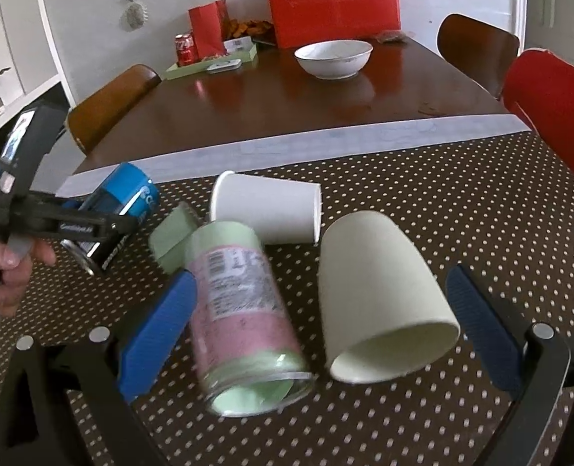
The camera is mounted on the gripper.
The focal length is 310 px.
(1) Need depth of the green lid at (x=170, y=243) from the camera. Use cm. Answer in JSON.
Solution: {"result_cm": 25.5}
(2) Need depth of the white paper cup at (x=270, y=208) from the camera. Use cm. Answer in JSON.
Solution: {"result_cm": 25.4}
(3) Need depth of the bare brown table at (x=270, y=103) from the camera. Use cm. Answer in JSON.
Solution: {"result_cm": 54.3}
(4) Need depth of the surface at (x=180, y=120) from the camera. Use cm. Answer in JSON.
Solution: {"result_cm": 57.1}
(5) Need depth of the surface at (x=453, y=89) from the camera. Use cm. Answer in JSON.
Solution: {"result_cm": 46.3}
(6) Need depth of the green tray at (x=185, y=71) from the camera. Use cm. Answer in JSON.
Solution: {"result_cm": 83.8}
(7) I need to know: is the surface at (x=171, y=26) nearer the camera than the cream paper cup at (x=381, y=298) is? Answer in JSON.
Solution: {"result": false}
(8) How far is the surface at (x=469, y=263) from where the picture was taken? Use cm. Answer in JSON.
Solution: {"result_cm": 23.3}
